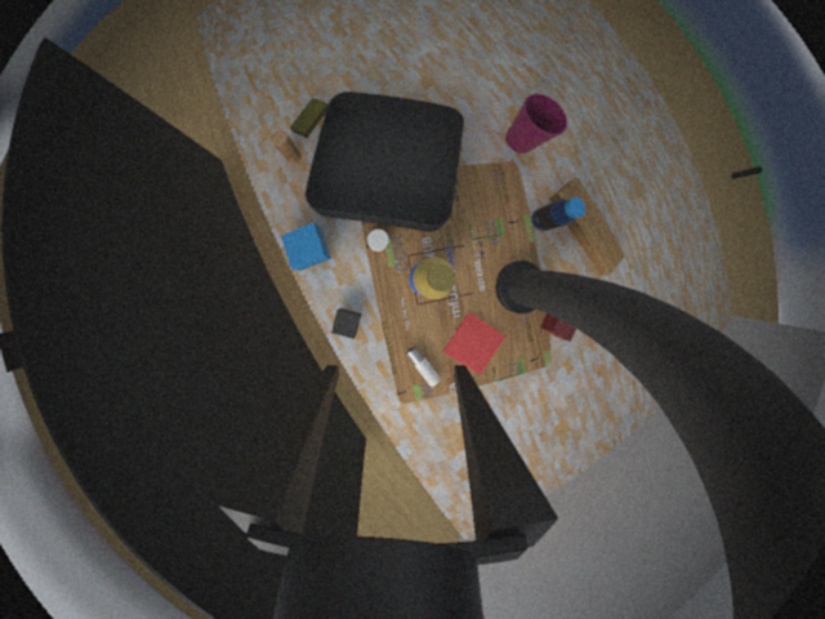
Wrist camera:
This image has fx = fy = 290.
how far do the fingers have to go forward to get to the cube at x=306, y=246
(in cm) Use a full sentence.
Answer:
The gripper's remaining advance to be level with the cube at x=306, y=246 is 26.8 cm.
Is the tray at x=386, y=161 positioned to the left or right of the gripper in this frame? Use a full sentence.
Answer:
To bring the tool in line with the tray at x=386, y=161, nudge it left.
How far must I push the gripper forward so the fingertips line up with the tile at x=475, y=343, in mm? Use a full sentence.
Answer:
Moving straight along its axis, the tool tip reaches the level of the tile at x=475, y=343 after 280 mm.
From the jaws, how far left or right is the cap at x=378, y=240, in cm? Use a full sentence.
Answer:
Measured left/right from the fingertips, the cap at x=378, y=240 sits 4.3 cm to the left.
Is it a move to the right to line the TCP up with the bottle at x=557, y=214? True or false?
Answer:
true
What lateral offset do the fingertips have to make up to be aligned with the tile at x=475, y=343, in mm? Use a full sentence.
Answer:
Measured left/right from the fingertips, the tile at x=475, y=343 sits 113 mm to the right.
